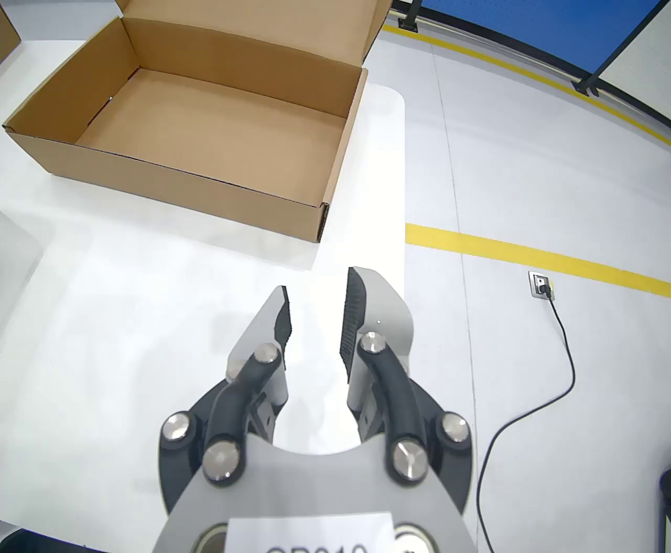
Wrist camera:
[request] Is the socket at (538, 281) or point (561, 476) the nearer one?
[reply] point (561, 476)
[request] how far is it the socket at (538, 281) to point (369, 165)
Answer in metres.
[reply] 1.124 metres
[request] Judge whether point (441, 281) lies more than 0.4 metres away from the camera. Write 1 for yes and 0 for no.
[reply] 1
[request] Tell me how far into the scene point (160, 101) sits, measured from the camera. Answer in metres.
[reply] 0.307 metres
[request] For this image, determine the depth of point (132, 353). Answer in metres.
[reply] 0.215 metres
